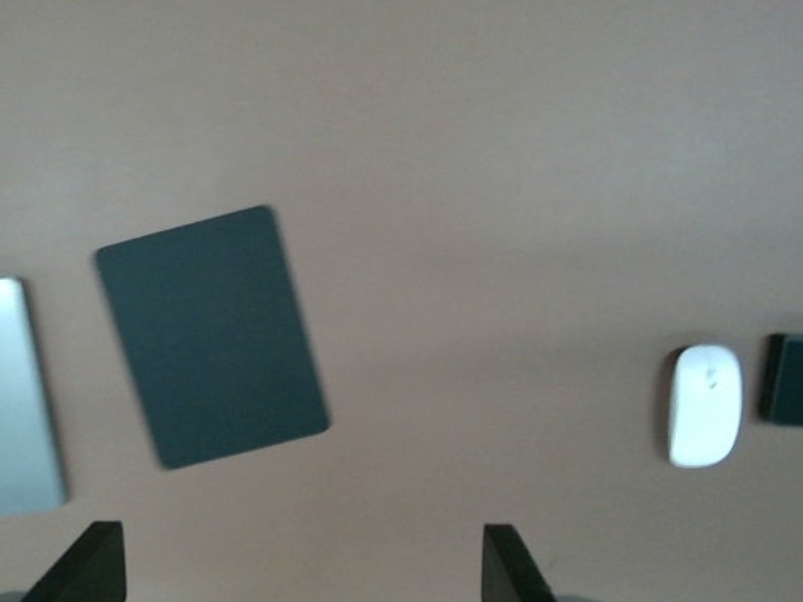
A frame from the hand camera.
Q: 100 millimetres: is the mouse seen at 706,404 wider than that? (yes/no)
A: no
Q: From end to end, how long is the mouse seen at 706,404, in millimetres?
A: 114 millimetres
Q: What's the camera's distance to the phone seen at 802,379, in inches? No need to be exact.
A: 22 inches
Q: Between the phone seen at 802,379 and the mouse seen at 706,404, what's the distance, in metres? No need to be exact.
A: 0.10 metres
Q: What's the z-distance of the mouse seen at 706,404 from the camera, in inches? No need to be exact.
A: 21 inches
